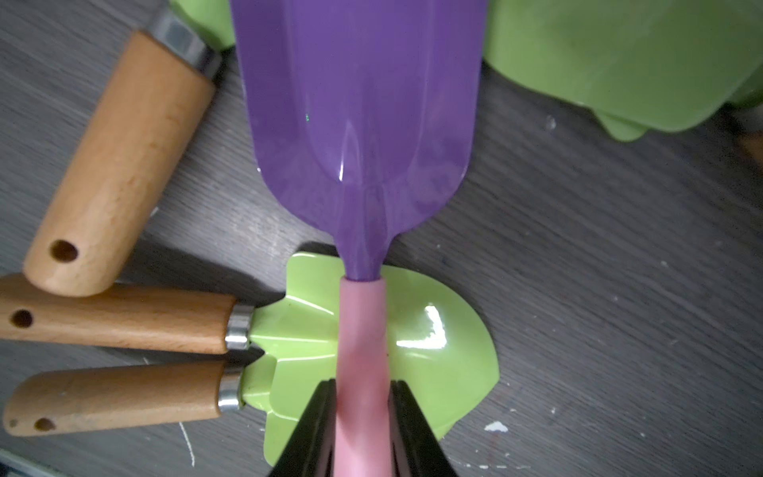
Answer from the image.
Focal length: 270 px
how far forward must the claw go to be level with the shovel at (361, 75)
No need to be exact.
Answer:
3 centimetres
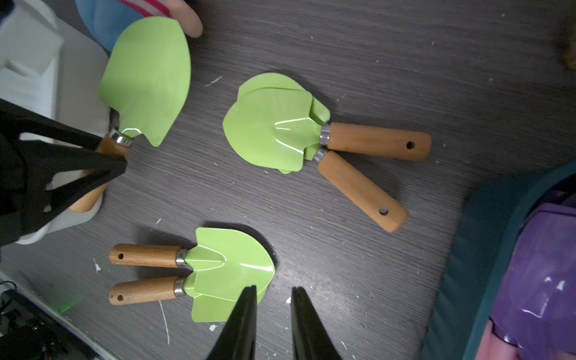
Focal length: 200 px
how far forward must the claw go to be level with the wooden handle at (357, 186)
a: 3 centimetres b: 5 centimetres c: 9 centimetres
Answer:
c
